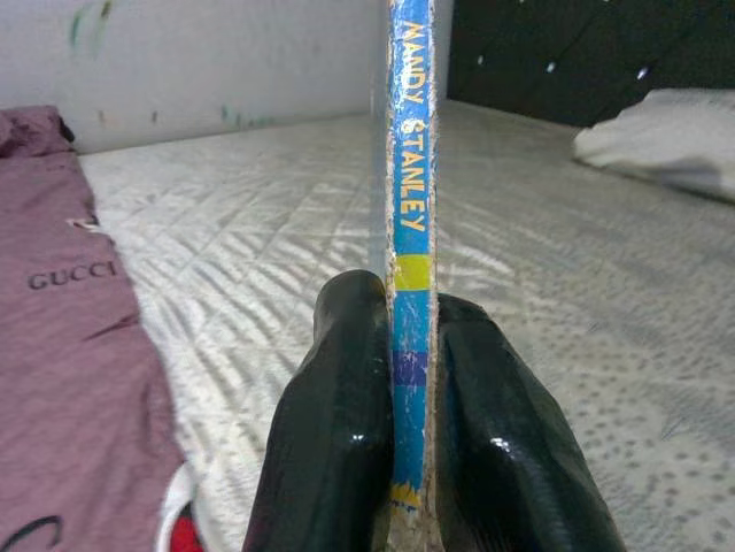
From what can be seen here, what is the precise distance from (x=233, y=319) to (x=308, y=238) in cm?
22.6

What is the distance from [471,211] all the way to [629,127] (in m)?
0.49

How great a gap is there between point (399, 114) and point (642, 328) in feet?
1.89

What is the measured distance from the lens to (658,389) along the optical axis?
1.521ft

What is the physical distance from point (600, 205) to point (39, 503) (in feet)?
3.04

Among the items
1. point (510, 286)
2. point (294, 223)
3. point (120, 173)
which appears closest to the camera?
point (510, 286)

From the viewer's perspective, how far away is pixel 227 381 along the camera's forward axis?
0.47m

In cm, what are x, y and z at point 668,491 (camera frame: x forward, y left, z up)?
(36.8, -23.8, -17.2)

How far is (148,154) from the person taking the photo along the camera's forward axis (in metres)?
1.13

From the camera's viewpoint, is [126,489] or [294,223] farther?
[294,223]

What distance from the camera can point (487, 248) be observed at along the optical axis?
2.353 ft

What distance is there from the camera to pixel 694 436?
414 mm

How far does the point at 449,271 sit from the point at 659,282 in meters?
0.29

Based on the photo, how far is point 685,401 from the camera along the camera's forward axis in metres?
0.45

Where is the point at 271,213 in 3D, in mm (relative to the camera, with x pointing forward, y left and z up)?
(827, 176, 110)

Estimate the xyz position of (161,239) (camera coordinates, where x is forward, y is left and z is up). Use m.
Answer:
(0.736, 0.332, 0.056)

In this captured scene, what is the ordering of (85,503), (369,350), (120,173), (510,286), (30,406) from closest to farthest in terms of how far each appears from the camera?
(369,350)
(85,503)
(30,406)
(510,286)
(120,173)

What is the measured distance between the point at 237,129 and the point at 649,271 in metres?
1.12

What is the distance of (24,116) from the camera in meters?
0.97

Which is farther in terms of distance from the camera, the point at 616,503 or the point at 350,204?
the point at 350,204

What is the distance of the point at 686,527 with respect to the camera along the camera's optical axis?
34.4 cm

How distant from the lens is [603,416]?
0.43m

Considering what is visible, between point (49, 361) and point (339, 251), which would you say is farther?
point (339, 251)
